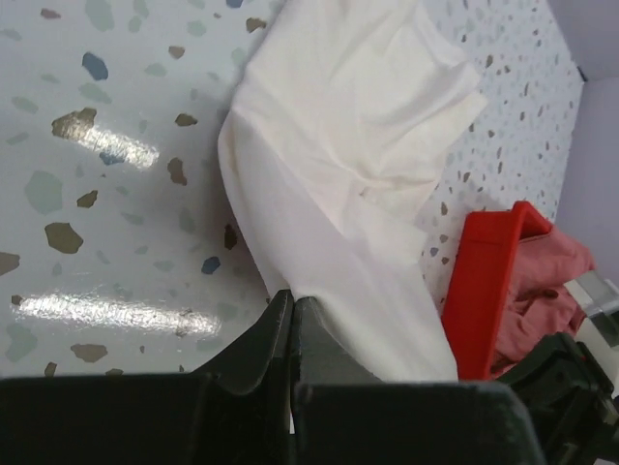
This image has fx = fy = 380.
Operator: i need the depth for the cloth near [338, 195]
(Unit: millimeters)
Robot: 322 mm.
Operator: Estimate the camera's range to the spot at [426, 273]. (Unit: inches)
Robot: 18.6 in.
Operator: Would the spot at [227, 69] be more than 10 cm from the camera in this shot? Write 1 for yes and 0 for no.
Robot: 1
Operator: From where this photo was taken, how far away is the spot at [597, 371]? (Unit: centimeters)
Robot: 27.1 cm.
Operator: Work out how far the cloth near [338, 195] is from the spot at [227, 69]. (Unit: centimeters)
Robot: 13.0 cm.
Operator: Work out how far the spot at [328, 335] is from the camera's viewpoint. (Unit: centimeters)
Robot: 9.7 cm.
